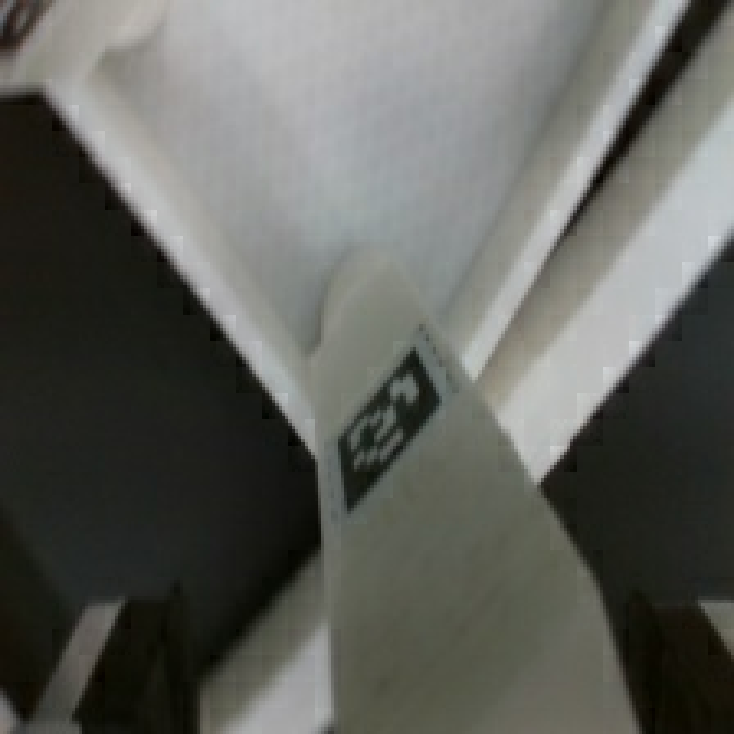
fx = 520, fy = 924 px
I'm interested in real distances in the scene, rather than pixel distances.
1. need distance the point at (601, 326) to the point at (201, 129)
0.134 m
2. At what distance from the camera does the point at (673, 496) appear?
0.219 m
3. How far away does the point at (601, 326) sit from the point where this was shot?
0.168 m
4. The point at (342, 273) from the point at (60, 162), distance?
0.092 m
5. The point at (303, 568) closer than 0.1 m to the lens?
nope
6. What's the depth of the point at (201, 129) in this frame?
0.168 m
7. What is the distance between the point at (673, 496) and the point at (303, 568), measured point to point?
0.156 m
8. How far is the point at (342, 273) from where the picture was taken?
0.177 m
